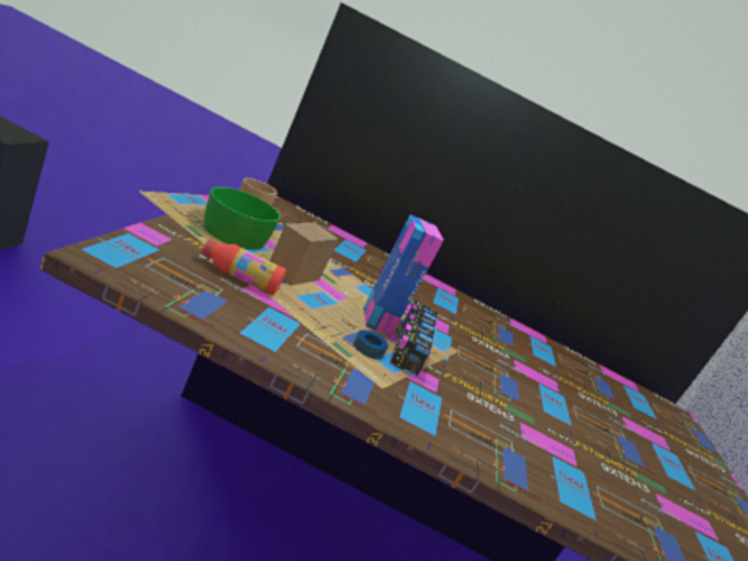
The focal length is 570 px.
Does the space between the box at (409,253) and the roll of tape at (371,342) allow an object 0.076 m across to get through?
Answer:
Nope
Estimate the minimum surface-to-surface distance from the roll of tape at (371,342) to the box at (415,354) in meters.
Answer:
0.013 m
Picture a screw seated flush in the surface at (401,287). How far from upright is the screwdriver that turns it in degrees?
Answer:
90°
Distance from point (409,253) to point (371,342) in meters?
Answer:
0.162 m
